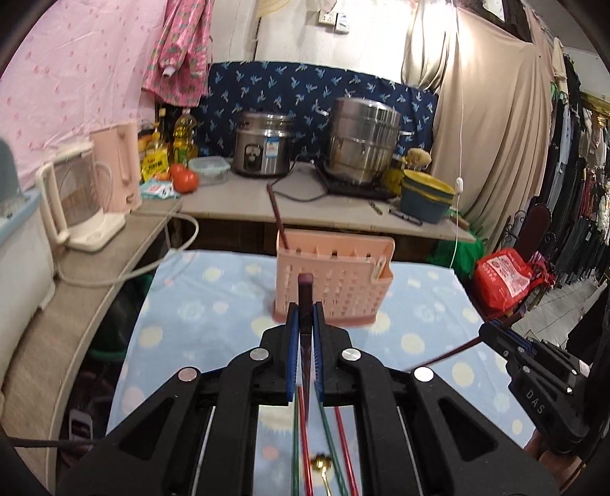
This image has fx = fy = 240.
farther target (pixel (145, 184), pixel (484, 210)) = Pixel (484, 210)
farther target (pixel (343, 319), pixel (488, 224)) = Pixel (488, 224)
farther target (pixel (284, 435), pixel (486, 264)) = Pixel (486, 264)
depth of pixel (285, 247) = 356 millimeters
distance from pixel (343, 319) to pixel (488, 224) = 1264 millimeters
